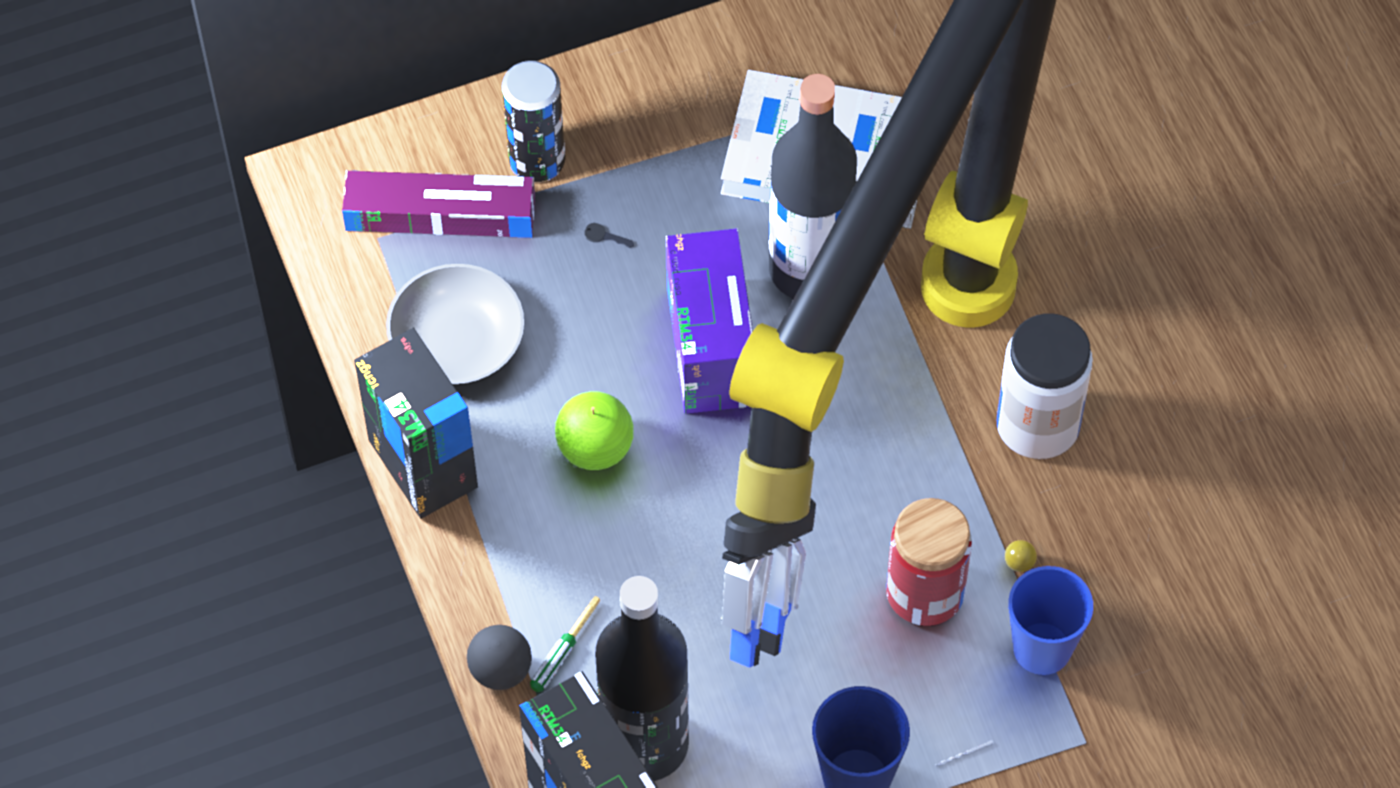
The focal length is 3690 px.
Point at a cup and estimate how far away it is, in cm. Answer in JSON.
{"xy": [1048, 617], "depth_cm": 323.0}
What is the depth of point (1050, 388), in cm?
320.4
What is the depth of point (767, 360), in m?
2.965
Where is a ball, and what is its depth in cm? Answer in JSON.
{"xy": [499, 657], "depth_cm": 317.1}
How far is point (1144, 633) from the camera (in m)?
3.240
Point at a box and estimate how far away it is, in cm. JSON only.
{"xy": [438, 204], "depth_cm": 340.7}
